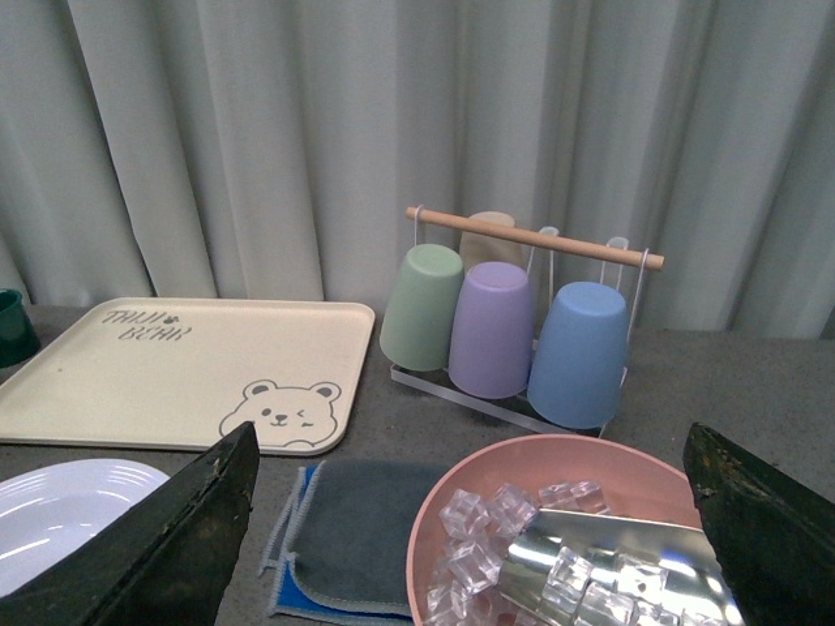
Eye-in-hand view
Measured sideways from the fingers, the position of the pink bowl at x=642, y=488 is 5.6 in to the right.
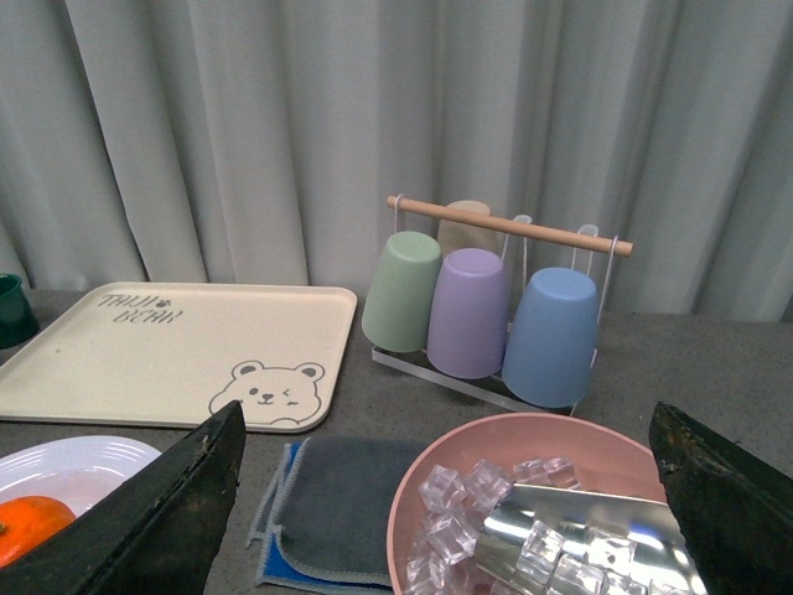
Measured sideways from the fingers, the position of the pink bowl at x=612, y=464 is 5.6 in to the right.
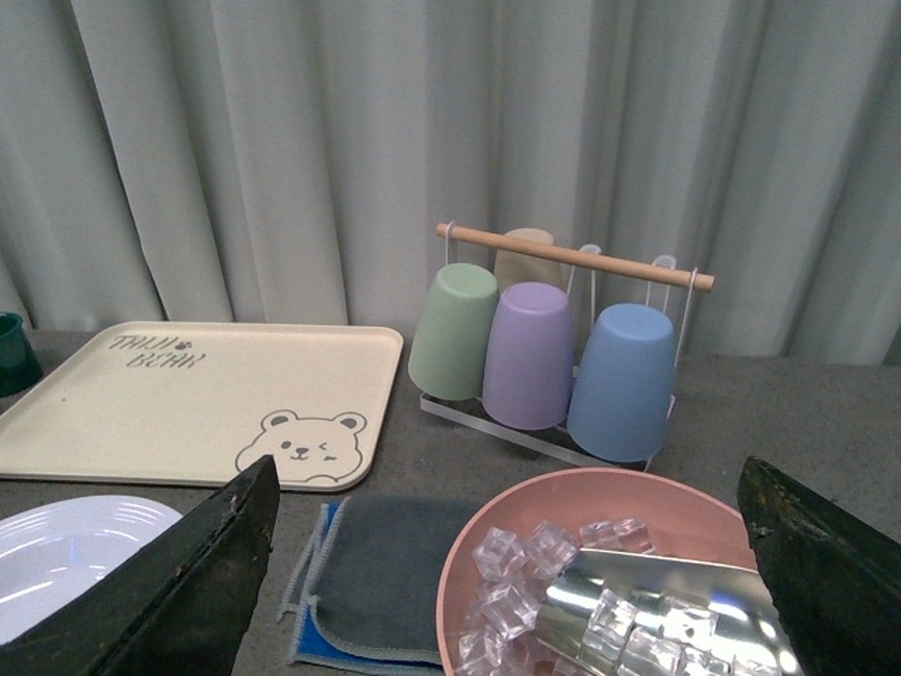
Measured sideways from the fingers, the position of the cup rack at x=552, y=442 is 3.3 in to the right.
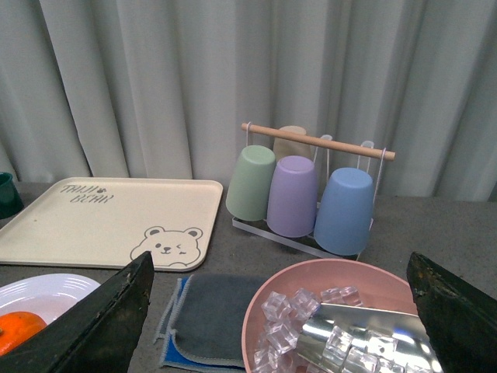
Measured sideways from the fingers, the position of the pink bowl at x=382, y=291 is 5.6 in to the right.
